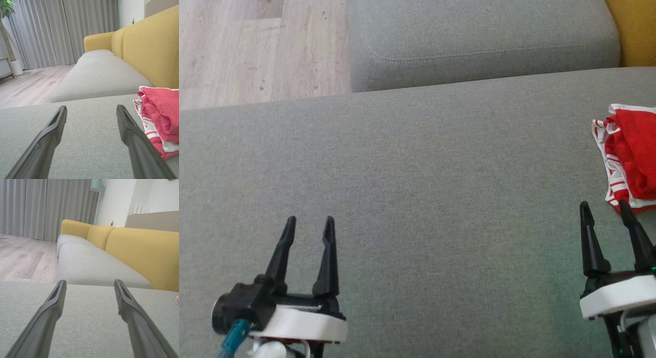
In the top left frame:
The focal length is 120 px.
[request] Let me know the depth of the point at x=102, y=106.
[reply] About 367 millimetres.
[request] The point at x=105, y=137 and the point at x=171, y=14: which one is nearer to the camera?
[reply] The point at x=105, y=137.
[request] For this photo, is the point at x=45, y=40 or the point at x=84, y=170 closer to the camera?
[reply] The point at x=84, y=170.
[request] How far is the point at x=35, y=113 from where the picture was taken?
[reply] About 381 millimetres.
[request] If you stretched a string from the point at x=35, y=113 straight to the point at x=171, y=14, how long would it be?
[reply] About 663 millimetres.
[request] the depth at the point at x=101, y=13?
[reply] About 3243 millimetres.
